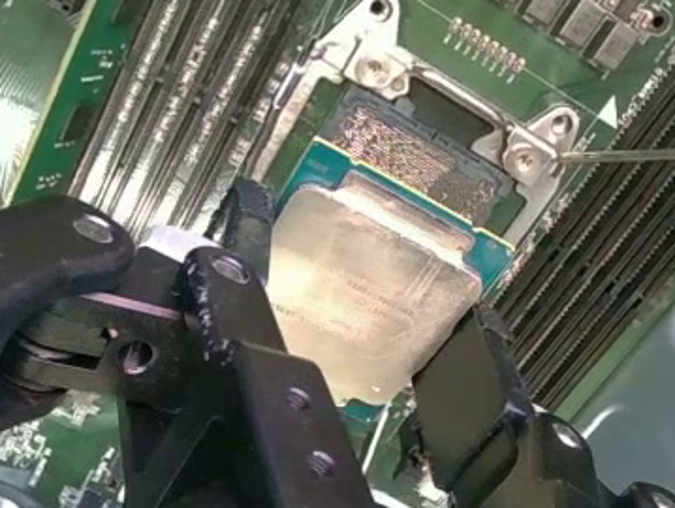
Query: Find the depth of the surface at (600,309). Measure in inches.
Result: It's about 8.7 inches away.
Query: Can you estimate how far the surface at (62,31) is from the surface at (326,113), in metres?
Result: That's roughly 0.068 metres.
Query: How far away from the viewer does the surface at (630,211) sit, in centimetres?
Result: 20.7 centimetres, roughly.
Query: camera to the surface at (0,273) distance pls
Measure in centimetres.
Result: I'd estimate 8.5 centimetres.
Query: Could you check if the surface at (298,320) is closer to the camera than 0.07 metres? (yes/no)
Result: no
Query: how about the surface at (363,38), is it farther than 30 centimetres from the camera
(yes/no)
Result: no
